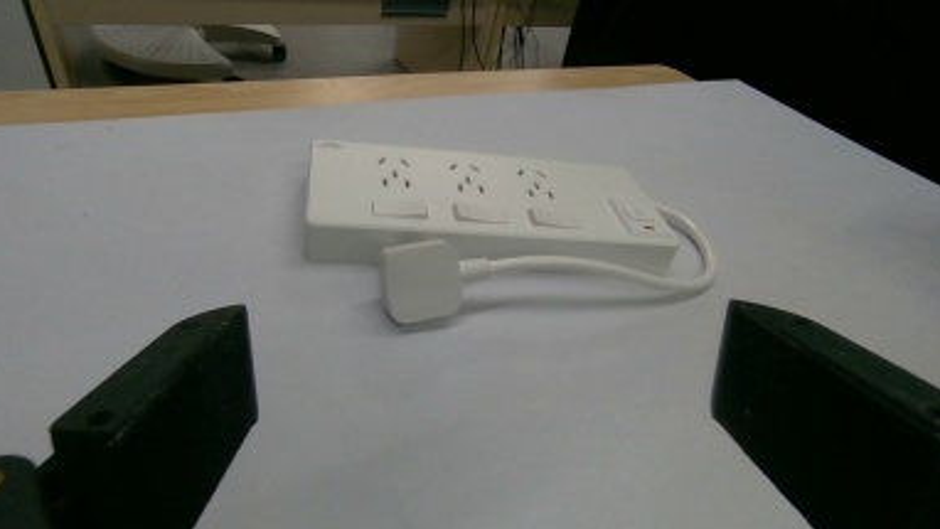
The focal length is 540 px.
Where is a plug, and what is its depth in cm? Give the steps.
Position in the image: (422, 279)
Endpoints: (384, 288), (461, 274)
Size in the image = √((461 - 384)² + (288 - 274)²) = 78 px
Real size ≈ 3.7 cm
Depth = focal length × real size / size in the image = 540 × 3.7 / 78 = 25.6 cm
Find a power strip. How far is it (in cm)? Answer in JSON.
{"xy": [505, 205], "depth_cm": 30.6}
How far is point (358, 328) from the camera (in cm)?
25.3
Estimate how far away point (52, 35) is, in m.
1.178
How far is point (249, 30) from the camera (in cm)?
197.2
